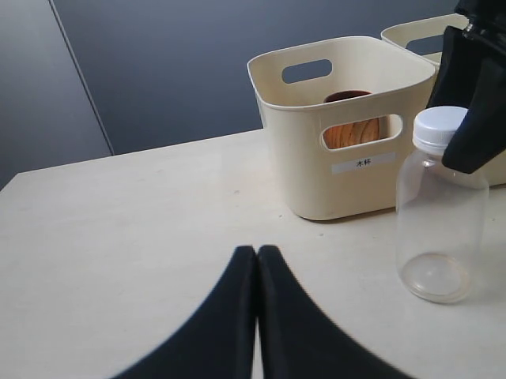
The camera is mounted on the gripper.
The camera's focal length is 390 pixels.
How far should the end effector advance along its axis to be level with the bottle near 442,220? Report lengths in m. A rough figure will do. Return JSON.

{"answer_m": 0.17}

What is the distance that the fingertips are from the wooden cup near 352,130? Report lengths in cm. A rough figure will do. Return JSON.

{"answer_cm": 41}

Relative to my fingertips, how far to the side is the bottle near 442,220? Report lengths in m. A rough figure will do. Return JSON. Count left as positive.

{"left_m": -0.15}

